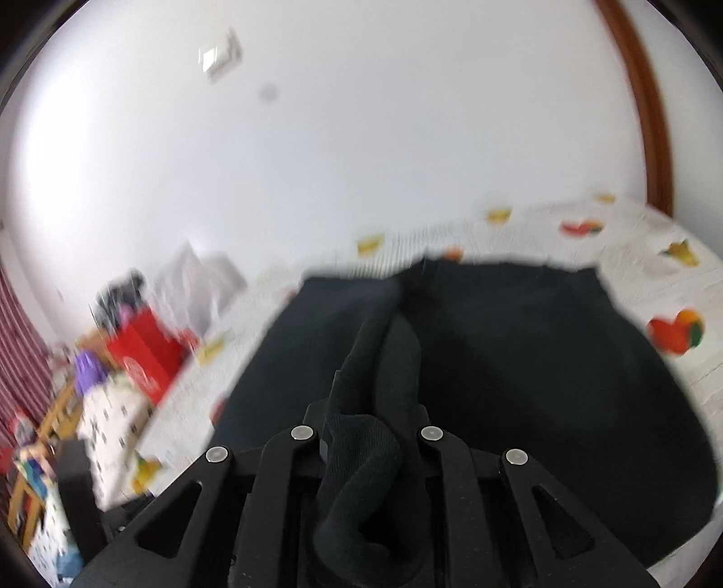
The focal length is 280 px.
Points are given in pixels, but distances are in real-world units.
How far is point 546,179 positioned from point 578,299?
330 mm

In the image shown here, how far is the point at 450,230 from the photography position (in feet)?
1.502

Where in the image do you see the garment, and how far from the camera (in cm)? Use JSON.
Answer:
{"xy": [519, 362], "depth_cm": 19.0}

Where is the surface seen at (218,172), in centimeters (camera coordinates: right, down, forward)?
(-32.2, -29.6, 49.0)

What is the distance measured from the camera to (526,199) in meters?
0.435

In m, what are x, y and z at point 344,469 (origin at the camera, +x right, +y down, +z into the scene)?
(-0.007, 0.045, 0.069)

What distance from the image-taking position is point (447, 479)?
60 mm

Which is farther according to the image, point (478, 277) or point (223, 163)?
point (223, 163)

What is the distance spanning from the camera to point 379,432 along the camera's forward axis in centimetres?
7.9

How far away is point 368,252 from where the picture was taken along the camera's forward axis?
495mm

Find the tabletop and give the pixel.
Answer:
(654,253)

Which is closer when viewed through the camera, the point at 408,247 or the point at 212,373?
the point at 212,373

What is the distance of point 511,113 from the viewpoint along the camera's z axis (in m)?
0.349

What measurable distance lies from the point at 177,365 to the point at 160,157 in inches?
21.66

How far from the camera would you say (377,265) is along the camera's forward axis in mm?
442

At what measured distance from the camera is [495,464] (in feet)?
0.225

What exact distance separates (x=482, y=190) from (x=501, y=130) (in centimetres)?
12.3

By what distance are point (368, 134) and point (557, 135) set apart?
353 mm

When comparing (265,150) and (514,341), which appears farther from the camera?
(265,150)
